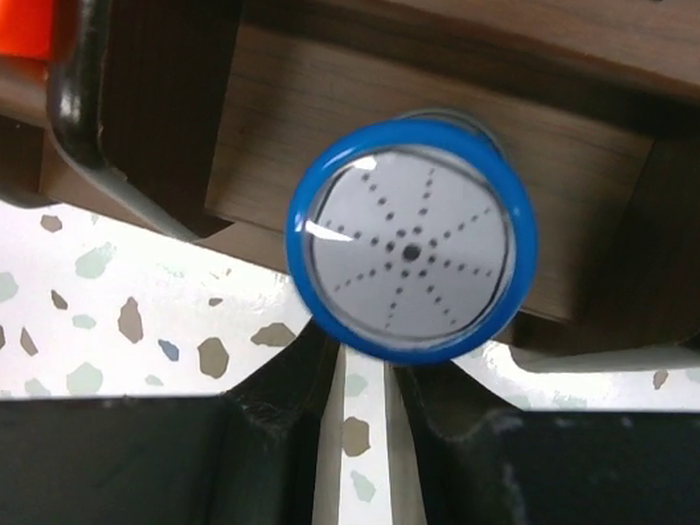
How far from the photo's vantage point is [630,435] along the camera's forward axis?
3.2 cm

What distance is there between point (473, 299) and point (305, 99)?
7.5 centimetres

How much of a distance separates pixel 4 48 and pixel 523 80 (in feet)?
0.294

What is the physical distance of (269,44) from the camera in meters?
0.113

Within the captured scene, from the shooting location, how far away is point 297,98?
0.115 meters

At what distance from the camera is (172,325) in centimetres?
23.3

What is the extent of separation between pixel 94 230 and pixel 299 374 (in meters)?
0.175

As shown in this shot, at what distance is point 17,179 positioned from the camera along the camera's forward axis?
171mm

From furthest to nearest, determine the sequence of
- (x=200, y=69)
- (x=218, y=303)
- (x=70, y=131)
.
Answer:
(x=218, y=303)
(x=200, y=69)
(x=70, y=131)

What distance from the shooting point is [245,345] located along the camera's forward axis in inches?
9.04

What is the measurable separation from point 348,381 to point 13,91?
17.1cm

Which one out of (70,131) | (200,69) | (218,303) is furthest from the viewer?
(218,303)

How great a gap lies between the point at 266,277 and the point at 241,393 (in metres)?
0.139

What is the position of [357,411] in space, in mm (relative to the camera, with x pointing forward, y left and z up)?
(228, -4, -65)

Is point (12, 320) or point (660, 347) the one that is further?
point (12, 320)

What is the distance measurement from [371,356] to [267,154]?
0.072m

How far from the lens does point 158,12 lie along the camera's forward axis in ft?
0.279

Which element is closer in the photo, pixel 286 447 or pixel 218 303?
pixel 286 447

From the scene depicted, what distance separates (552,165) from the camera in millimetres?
109

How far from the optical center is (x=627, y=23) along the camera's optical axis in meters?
0.064

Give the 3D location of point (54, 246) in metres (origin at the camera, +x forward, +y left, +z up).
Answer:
(0.235, 0.131, 0.007)

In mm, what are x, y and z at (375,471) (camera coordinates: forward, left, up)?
(233, -11, -93)
